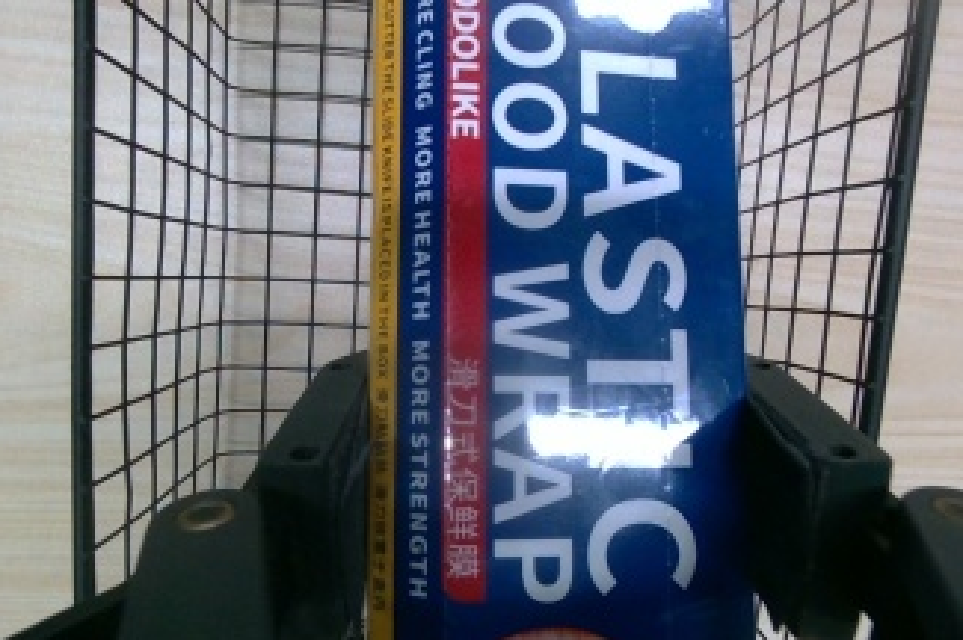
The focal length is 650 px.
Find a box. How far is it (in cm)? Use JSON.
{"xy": [564, 600], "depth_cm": 7.6}
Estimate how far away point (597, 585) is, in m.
0.077
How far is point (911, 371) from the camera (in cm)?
20.8
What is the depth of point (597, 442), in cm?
7.9
